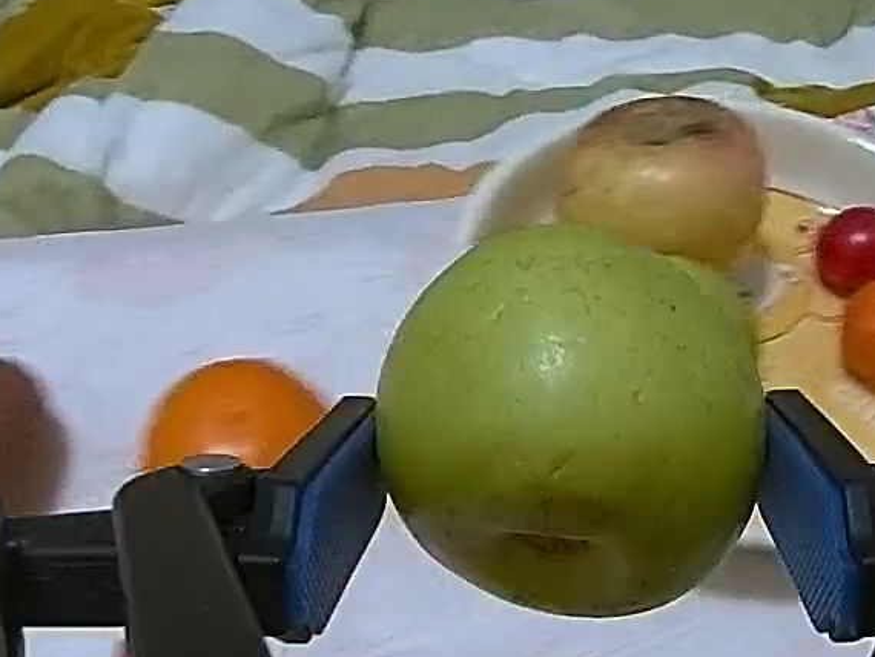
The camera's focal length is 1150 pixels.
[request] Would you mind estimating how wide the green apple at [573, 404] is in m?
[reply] 0.047
